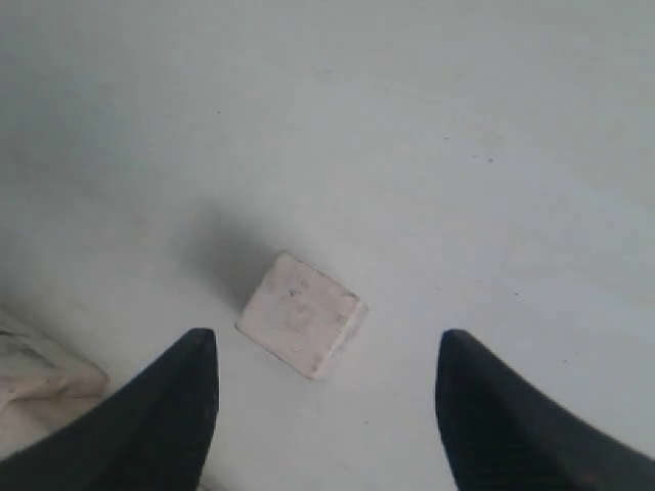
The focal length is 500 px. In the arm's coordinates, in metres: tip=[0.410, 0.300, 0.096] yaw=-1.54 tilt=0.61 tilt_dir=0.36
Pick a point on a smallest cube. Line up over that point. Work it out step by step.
Smallest cube: at (301, 314)
Where the gripper would land: (375, 350)
Error right in the picture ≈ -0.027 m
Error up in the picture ≈ 0.014 m
Picture right, in the arm's axes = (cos(yaw), sin(yaw)) = (cos(-1.54), sin(-1.54)) = (0.031, -1.000)
Picture up, in the arm's axes = (-sin(yaw), cos(yaw)) = (1.000, 0.031)
Move = error right × picture right + error up × picture up = -0.027 × (0.031, -1.000) + 0.014 × (1.000, 0.031) = (0.013, 0.027) m
Goal = tip + move = (0.410, 0.300) + (0.013, 0.027) = (0.423, 0.327) m
Length of the move = √(0.013² + 0.027²) = 0.030 m
Lined up already (within 0.02 m)? 0.030 ≥ 0.02, so no
